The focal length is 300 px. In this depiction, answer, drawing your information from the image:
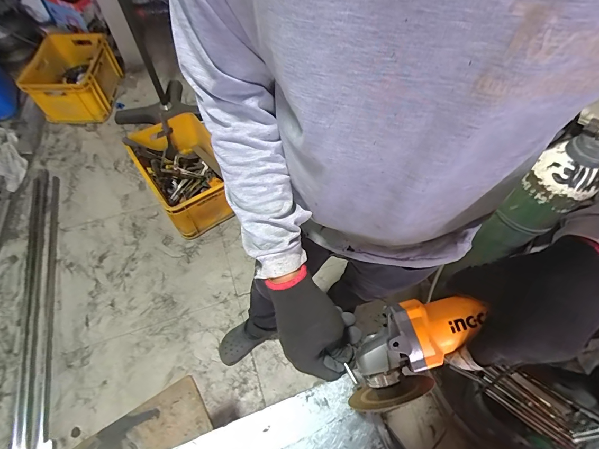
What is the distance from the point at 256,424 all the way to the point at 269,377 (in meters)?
0.908

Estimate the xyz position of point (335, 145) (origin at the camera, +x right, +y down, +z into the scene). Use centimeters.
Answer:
(3.1, -6.8, 26.2)

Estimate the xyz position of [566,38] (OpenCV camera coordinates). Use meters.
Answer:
(0.136, -0.094, 0.154)

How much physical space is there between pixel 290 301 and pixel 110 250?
1425 mm

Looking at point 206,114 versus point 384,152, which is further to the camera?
point 206,114

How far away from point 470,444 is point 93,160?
2283 mm

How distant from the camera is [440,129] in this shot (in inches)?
8.63

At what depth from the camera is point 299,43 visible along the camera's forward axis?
0.206 metres

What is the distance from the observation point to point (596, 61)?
0.563 ft

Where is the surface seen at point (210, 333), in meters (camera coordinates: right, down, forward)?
(-0.374, 0.459, 1.282)

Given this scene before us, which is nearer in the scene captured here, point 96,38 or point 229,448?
point 229,448

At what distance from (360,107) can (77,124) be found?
90.09 inches

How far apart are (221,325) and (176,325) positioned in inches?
7.50

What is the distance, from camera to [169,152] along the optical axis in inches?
62.60

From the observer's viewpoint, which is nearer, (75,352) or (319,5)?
(319,5)

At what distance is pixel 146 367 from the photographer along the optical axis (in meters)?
1.201

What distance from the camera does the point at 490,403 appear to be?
3.499 ft

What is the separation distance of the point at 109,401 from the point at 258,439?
41.95 inches

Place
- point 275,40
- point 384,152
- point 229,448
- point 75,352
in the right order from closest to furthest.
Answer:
point 275,40 < point 384,152 < point 229,448 < point 75,352

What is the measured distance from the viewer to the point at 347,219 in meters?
0.379

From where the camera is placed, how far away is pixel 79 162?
1.783 meters

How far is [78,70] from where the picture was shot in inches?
84.24

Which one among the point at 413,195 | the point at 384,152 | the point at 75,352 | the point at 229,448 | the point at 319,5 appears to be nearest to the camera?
the point at 319,5
